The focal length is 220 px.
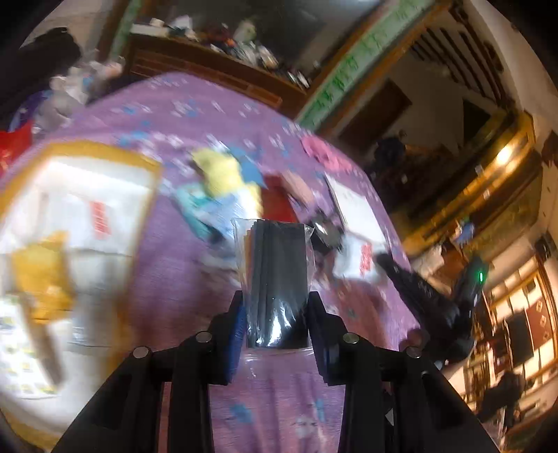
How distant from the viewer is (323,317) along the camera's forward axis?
9.1cm

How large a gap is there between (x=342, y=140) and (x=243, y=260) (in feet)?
15.752

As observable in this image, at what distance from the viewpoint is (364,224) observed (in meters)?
0.496

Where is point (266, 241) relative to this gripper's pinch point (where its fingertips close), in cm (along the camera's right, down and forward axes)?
(-0.5, -3.4, 0.2)

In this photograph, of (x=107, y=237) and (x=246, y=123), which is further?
(x=246, y=123)

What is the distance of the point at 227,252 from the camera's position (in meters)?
0.240

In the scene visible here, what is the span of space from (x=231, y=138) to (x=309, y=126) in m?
1.145

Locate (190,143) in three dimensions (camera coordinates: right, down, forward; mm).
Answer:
(-133, -152, 291)

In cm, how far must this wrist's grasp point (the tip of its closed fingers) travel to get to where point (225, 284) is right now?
10.6

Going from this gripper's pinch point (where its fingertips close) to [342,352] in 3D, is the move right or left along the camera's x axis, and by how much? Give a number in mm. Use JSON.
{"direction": "right", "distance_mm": 25}

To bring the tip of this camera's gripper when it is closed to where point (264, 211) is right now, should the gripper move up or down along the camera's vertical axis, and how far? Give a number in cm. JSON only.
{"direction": "up", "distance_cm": 7.1}

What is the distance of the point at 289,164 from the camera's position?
1.553 feet

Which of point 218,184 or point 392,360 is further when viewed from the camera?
point 218,184

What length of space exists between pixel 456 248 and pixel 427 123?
10.536 feet

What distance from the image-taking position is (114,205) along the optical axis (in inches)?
7.44

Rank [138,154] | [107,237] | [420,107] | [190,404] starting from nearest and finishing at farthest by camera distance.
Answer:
[190,404], [107,237], [138,154], [420,107]

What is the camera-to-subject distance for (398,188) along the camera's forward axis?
2746mm

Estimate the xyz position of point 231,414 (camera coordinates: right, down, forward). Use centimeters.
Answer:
(-3.8, 15.0, 13.7)

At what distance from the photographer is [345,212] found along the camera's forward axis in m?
0.469

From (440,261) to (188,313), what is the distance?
2720 millimetres

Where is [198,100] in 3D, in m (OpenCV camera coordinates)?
(-0.202, -0.366, 0.447)

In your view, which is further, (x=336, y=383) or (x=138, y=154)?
(x=138, y=154)

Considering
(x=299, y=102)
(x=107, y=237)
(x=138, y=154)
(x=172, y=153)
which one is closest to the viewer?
(x=107, y=237)

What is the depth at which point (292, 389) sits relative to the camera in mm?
177

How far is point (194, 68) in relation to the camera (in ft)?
2.716

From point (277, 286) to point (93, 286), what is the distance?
16.3cm

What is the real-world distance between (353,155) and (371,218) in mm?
3920
